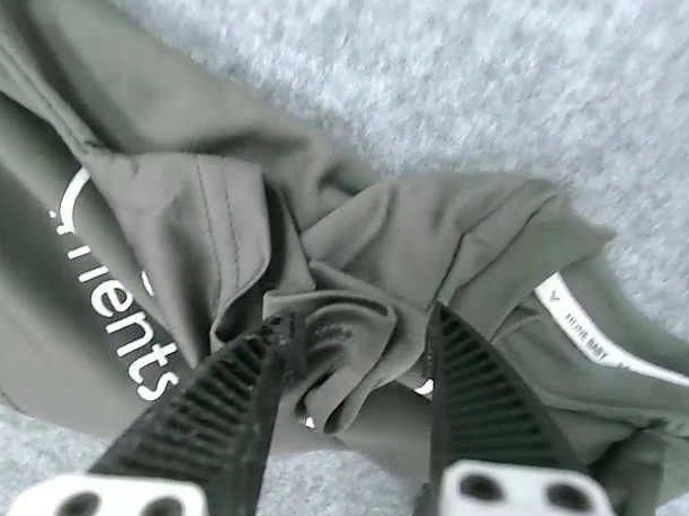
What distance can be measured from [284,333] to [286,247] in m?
0.038

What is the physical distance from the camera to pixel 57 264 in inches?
6.57

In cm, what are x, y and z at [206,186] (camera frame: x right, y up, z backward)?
(-3.8, 2.0, -14.0)

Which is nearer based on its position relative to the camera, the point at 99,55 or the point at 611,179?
the point at 99,55

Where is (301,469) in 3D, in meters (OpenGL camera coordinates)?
(-0.019, -0.092, -0.223)

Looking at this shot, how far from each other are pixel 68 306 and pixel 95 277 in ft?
0.043

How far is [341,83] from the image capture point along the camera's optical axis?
0.162 metres

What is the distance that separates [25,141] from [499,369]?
14.3cm

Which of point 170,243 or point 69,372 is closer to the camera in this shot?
point 170,243

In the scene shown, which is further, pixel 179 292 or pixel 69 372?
pixel 69 372

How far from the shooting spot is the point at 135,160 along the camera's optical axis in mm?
140

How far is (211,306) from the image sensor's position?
0.155m

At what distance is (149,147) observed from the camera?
147 millimetres

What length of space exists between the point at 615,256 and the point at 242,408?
14.9 centimetres

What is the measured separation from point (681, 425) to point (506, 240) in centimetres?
9.9

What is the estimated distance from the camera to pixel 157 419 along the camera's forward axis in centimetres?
9.1

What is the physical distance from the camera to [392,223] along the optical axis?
0.158 metres

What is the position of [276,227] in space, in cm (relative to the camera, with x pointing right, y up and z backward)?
(-2.0, 0.9, -15.2)

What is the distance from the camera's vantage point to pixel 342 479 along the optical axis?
227 mm

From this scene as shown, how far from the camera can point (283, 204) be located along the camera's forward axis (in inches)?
5.96

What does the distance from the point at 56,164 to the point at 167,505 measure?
115mm
